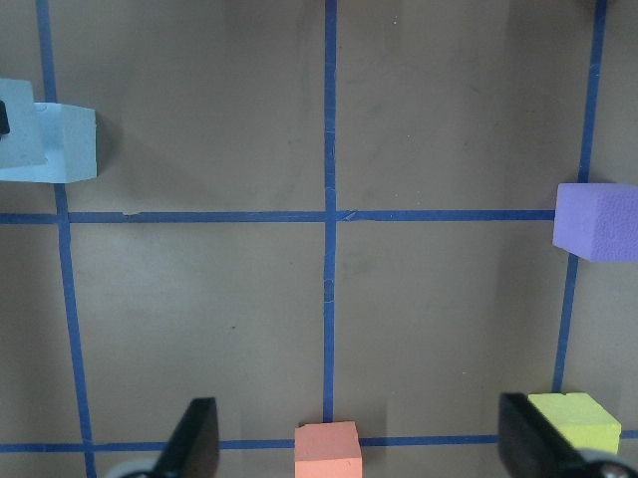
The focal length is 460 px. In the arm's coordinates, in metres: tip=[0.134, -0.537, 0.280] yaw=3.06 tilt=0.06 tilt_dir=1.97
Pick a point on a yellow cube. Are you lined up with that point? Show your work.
Yellow cube: pixel (574, 413)
Spot straight below the gripper: (326, 257)
Error right in the picture ≈ 0.234 m
Error up in the picture ≈ -0.152 m
Picture right, in the arm's axes = (cos(yaw), sin(yaw)) = (cos(3.06), sin(3.06)) = (-0.997, 0.082)
Picture up, in the arm's axes = (-sin(yaw), cos(yaw)) = (-0.082, -0.997)
Move = error right × picture right + error up × picture up = 0.234 × (-0.997, 0.082) + (-0.152) × (-0.082, -0.997) = (-0.221, 0.171) m
Goal = tip + move = (0.134, -0.537) + (-0.221, 0.171) = (-0.087, -0.366) m
Length of the move = √((-0.221)² + 0.171²) = 0.279 m
Lined up (within 0.02 m)? 0.279 ≥ 0.02, so no
